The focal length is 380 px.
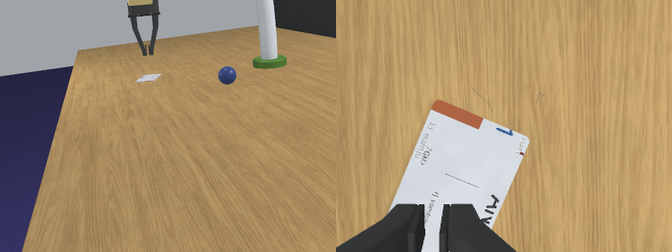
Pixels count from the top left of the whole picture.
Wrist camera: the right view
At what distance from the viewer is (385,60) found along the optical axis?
0.188 m

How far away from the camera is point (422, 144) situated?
0.632 feet

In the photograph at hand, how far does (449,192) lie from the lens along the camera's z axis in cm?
19.6

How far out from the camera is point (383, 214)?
19.3cm

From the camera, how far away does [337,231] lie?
190 millimetres

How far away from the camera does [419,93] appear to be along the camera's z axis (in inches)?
7.55

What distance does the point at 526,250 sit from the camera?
205mm

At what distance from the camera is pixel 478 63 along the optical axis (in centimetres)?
19.5
